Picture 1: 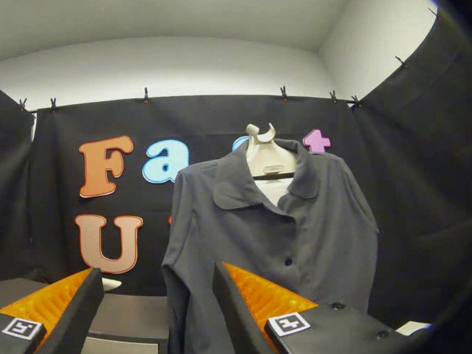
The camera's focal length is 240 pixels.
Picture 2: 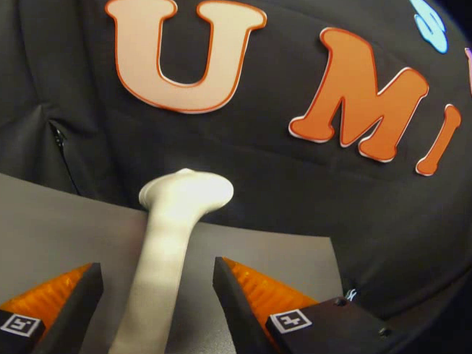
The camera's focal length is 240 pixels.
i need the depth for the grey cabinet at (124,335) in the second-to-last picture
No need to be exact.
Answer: 32 cm
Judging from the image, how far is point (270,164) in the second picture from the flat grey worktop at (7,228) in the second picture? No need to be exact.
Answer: 61 cm
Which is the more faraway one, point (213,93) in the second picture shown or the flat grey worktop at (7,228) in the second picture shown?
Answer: Point (213,93) in the second picture shown
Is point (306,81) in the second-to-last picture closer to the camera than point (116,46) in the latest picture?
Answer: No
